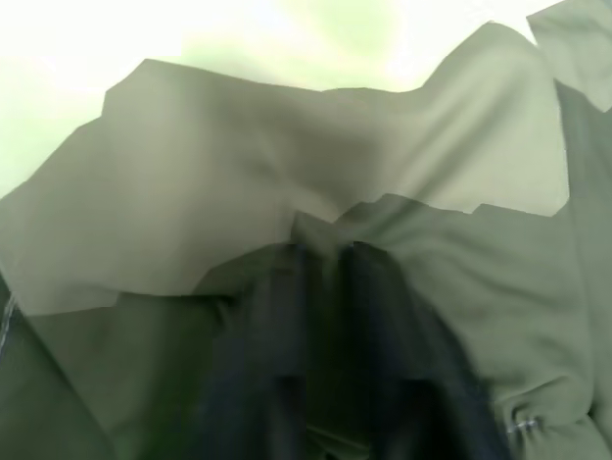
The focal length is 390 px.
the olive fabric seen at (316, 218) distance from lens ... 95 mm
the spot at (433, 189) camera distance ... 100 mm
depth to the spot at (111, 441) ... 85 mm
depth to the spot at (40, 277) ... 84 mm
